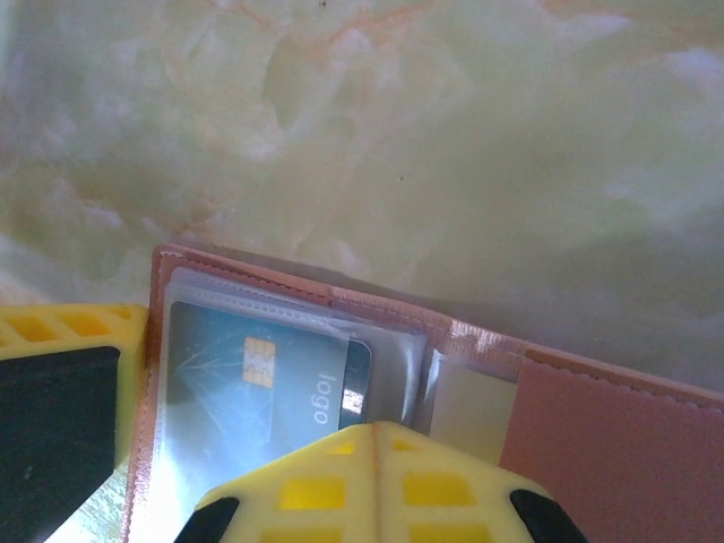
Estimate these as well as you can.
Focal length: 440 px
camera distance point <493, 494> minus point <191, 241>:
-2 inches
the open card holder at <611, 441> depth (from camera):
3 inches
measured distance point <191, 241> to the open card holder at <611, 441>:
4 inches
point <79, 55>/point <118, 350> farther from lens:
Point <79, 55>
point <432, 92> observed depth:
4 inches
